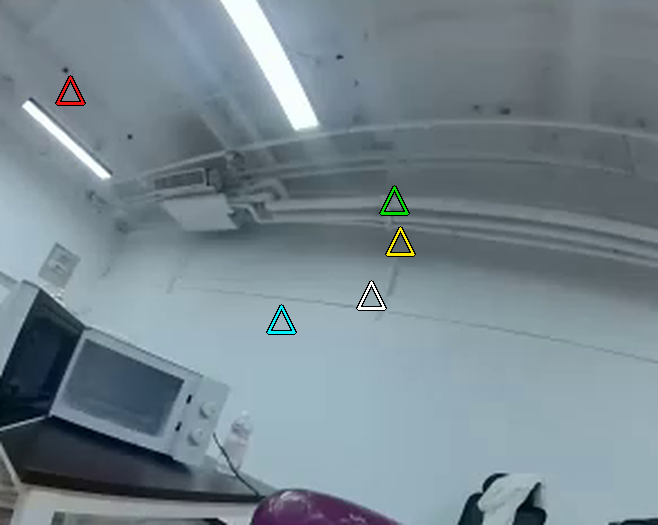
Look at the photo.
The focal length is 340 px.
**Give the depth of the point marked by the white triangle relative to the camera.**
2.91 m

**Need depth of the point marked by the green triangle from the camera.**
2.67 m

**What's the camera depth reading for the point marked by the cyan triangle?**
3.03 m

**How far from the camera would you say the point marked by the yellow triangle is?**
3.19 m

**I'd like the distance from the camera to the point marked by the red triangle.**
3.19 m

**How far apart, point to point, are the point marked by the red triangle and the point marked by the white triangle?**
3.90 m

